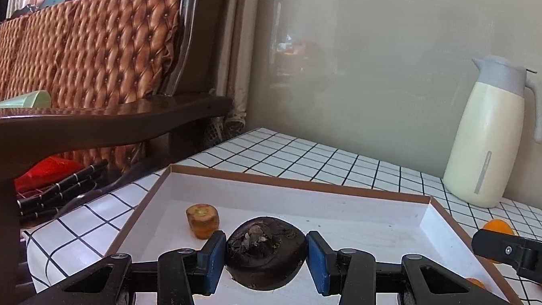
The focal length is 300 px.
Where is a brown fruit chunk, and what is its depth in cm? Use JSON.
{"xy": [203, 220], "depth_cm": 27.6}
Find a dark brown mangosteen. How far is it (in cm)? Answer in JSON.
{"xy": [267, 256], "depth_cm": 12.5}
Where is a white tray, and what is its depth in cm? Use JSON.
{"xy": [367, 214], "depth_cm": 34.3}
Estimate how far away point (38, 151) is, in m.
0.271
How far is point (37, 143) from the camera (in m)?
0.267
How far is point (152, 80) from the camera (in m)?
0.555
